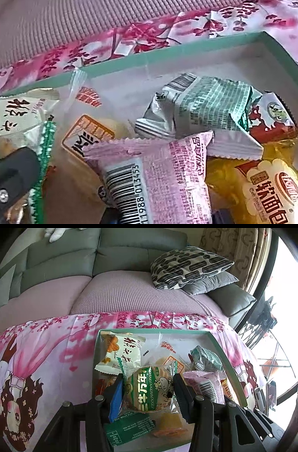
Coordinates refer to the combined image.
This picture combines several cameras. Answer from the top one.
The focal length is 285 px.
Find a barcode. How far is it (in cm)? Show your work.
Location: (128, 204)
Edges: (113, 203), (144, 197)
Size in the image = √((144 − 113)² + (203 − 197)²) = 32 px
Physical size ≈ 1.3 cm
Distance = focal length × physical size ÷ size in the image = 285 × 1.3 ÷ 32 = 11.6 cm
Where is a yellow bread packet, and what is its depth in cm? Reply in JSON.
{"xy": [279, 208], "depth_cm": 12.5}
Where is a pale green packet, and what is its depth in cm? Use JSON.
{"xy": [205, 101], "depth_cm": 16.1}
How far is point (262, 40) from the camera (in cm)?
25.9
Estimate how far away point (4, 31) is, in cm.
43.1
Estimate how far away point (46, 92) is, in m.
0.219
